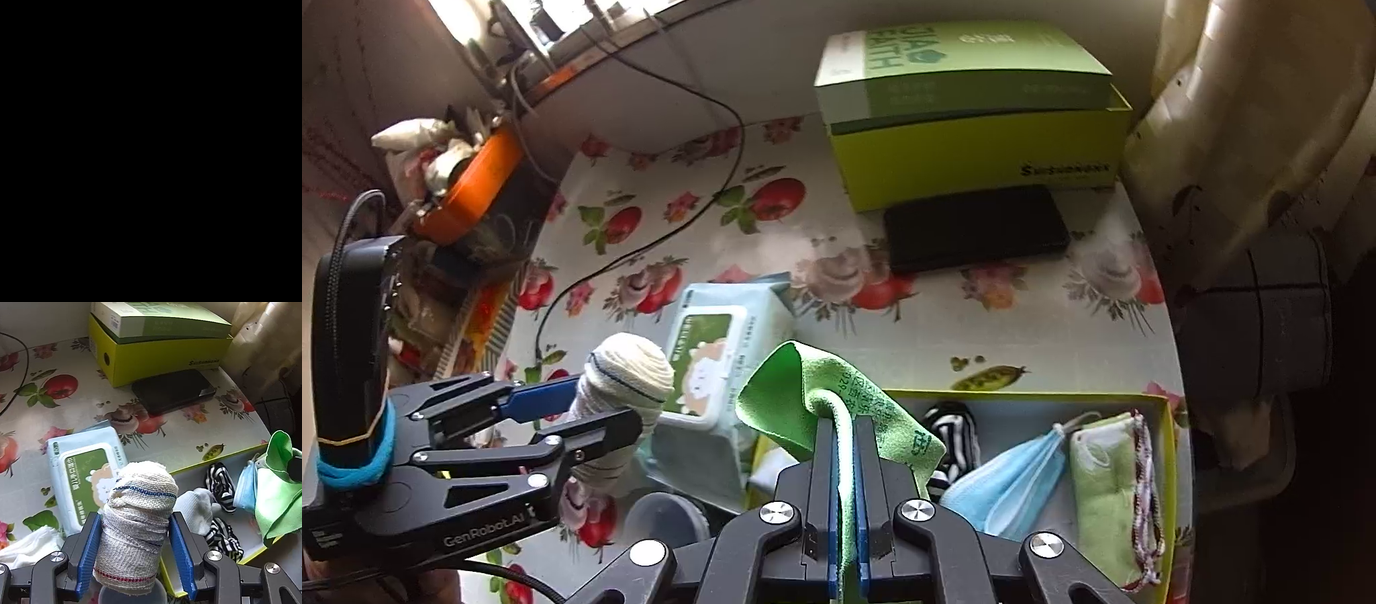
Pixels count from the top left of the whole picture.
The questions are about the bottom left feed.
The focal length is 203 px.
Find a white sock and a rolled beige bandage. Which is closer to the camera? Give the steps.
White sock: pixel (196, 505), depth ≈ 22.5 cm
Rolled beige bandage: pixel (137, 508), depth ≈ 10.7 cm
Comparison: 10.7 < 22.5
Closer: rolled beige bandage
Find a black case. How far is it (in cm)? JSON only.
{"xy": [173, 390], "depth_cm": 35.8}
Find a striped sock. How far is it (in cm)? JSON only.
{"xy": [219, 482], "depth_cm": 27.0}
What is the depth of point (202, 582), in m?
0.07
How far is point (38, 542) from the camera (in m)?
0.20
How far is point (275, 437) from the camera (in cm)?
12.2
